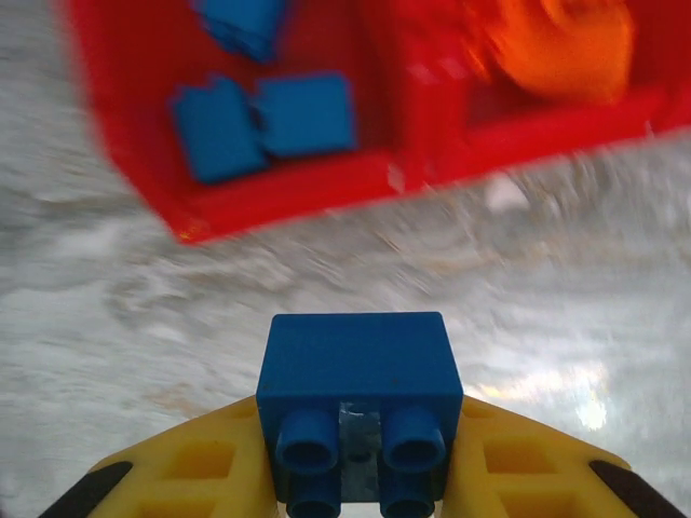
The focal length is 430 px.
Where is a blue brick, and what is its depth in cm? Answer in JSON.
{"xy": [217, 132], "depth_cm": 19.1}
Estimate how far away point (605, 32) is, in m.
0.19
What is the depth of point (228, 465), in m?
0.07
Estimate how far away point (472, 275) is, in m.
0.23
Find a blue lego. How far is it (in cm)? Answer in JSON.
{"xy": [361, 391], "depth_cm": 6.9}
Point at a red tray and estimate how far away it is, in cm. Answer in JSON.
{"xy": [437, 126], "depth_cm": 16.4}
